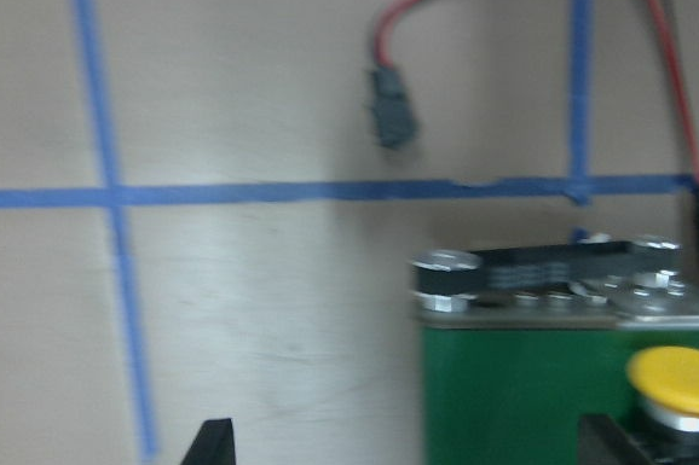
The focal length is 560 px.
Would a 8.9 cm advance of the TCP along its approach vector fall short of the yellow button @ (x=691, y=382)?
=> Nope.
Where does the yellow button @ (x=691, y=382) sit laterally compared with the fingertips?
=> Right 11.9 cm.
